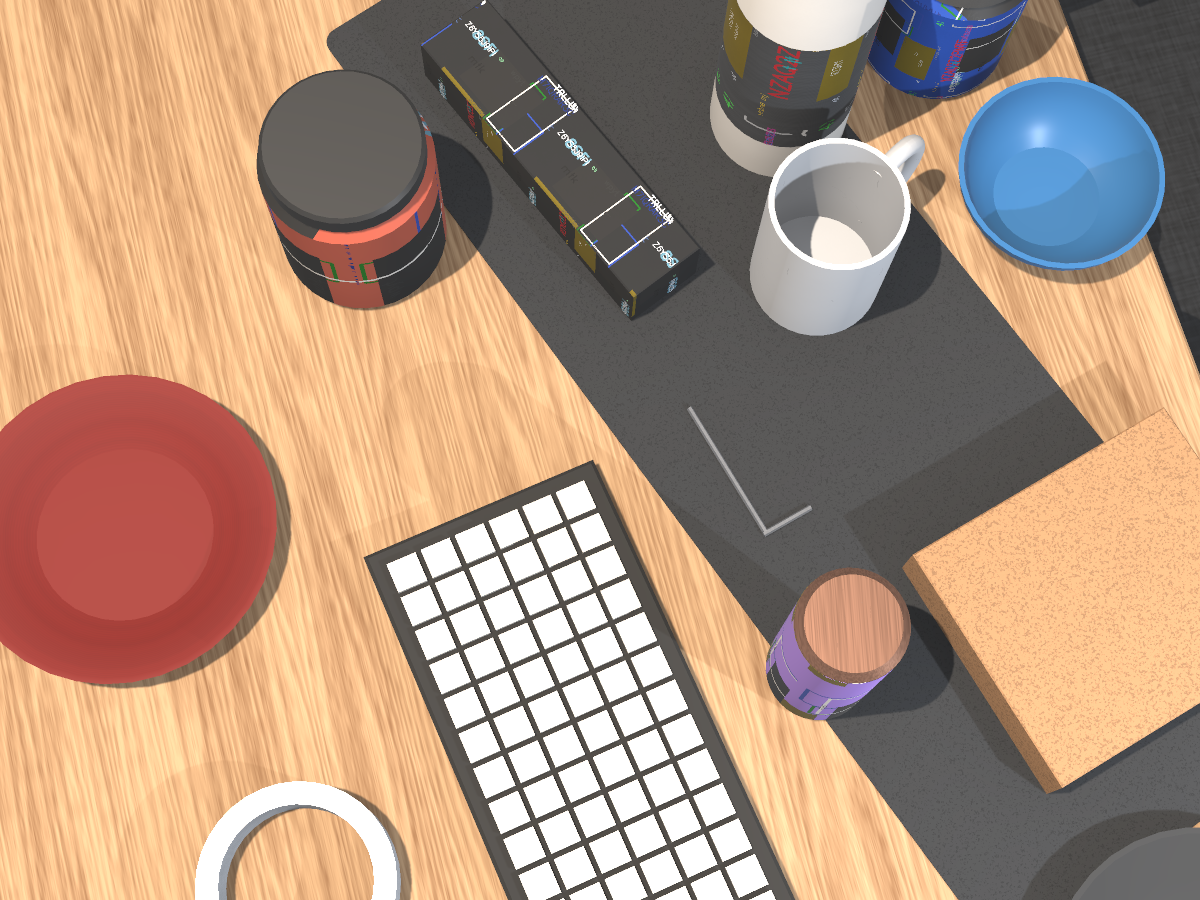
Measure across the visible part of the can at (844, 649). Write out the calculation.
Physical size ≈ 5.0 cm
Endpoints: (789, 615), (885, 674)
Size in the image = sqrt((885 - 789)^2 + (674 - 615)^2) = 113 px
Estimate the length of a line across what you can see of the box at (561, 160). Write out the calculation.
Physical size ≈ 19.0 cm
Endpoints: (447, 25), (671, 290)
Size in the image = sqrt((671 - 447)^2 + (290 - 25)^2) = 347 px
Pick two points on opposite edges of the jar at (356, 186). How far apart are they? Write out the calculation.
Physical size ≈ 8.6 cm
Endpoints: (270, 213), (436, 163)
Size in the image = sqrt((436 - 270)^2 + (213 - 163)^2) = 173 px
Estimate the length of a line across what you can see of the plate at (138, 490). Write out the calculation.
Physical size ≈ 16.0 cm
Endpoints: (138, 375), (138, 680)
Size in the image = 680 - 375 = 305 px
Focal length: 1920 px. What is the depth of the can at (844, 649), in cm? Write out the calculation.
Distance from the camera = focal length * physical size / size in the image = 1920 * 5.0 / 113 = 85.0 cm
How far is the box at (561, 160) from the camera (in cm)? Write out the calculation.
Distance from the camera = focal length * physical size / size in the image = 1920 * 19.0 / 347 = 105.1 cm
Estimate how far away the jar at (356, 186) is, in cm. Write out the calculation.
Distance from the camera = focal length * physical size / size in the image = 1920 * 8.6 / 173 = 95.4 cm
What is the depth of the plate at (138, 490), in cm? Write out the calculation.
Distance from the camera = focal length * physical size / size in the image = 1920 * 16.0 / 305 = 100.7 cm
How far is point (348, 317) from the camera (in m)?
1.04
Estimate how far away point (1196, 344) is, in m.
1.84
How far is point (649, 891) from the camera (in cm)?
94.9
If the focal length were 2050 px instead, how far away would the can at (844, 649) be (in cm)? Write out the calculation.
Distance from the camera = focal length * physical size / size in the image = 2050 * 5.0 / 113 = 90.7 cm
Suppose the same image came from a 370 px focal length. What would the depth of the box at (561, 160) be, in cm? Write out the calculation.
Distance from the camera = focal length * physical size / size in the image = 370 * 19.0 / 347 = 20.3 cm
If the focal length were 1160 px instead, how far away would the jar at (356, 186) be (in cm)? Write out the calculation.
Distance from the camera = focal length * physical size / size in the image = 1160 * 8.6 / 173 = 57.7 cm
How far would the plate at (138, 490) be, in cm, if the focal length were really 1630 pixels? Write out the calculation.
Distance from the camera = focal length * physical size / size in the image = 1630 * 16.0 / 305 = 85.5 cm
